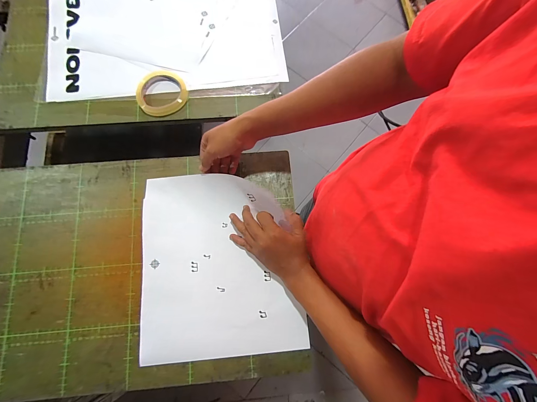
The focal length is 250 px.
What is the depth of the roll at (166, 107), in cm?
51.2
